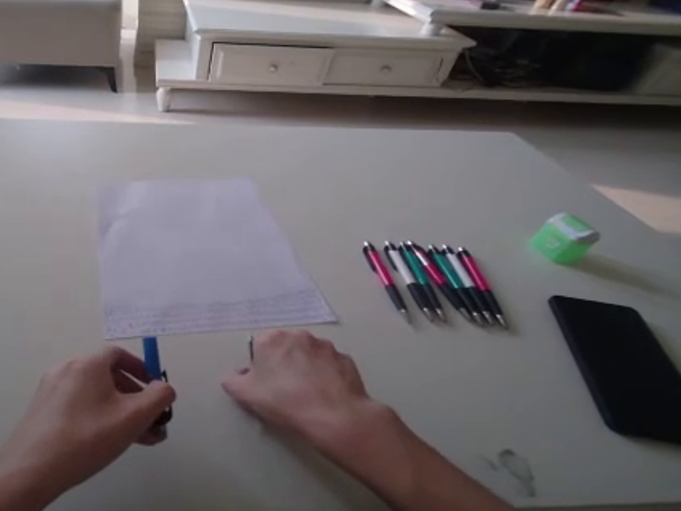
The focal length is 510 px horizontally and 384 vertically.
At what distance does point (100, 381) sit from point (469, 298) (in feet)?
1.27

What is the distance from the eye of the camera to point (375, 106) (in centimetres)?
202.3

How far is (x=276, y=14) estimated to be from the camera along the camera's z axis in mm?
1772

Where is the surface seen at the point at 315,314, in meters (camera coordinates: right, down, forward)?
(-0.028, 0.072, 0.501)

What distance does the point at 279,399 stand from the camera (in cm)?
34.0

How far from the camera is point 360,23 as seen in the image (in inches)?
74.42

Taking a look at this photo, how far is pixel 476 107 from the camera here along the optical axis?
2.11 m

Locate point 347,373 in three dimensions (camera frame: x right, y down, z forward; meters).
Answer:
(-0.001, 0.102, 0.367)

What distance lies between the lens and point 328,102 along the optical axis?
1.96m

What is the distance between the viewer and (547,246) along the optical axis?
66.8 centimetres

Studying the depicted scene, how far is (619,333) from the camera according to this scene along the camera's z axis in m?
0.58

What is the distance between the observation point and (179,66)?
1.71 m

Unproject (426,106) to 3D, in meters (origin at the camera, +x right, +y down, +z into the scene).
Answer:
(0.306, -0.761, 2.065)

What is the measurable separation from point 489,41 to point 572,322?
187.8 centimetres

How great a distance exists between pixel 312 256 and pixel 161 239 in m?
0.17
